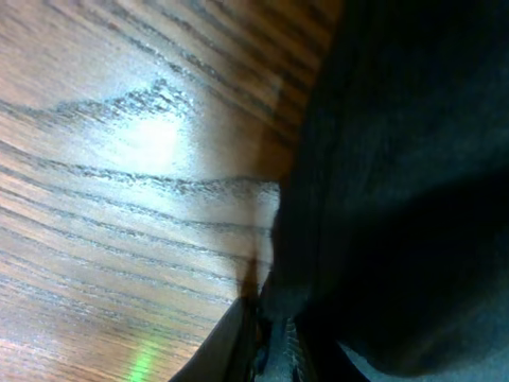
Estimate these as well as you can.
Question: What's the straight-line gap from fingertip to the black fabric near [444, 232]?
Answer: 5.0 centimetres

